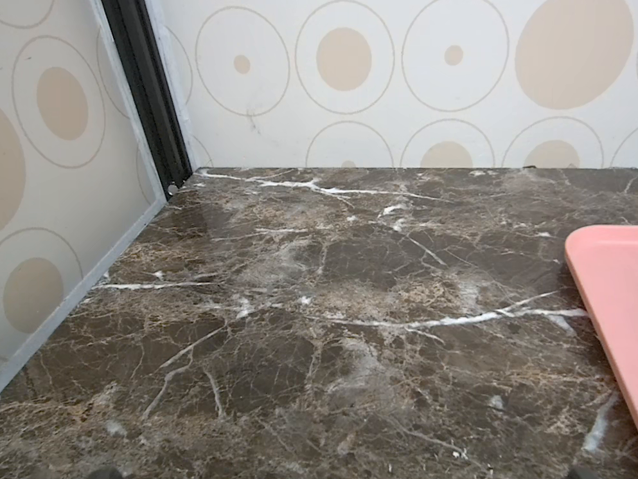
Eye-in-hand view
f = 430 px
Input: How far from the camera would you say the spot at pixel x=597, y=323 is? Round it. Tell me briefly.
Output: The depth of the spot at pixel x=597, y=323 is 24 cm.
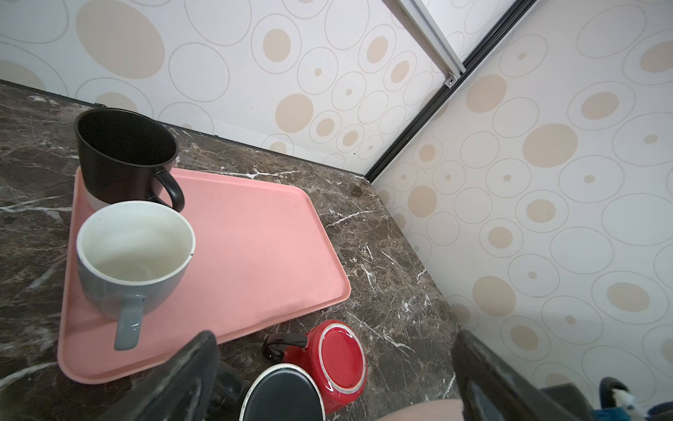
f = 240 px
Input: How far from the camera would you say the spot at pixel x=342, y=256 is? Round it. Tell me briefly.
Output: The depth of the spot at pixel x=342, y=256 is 52 cm.
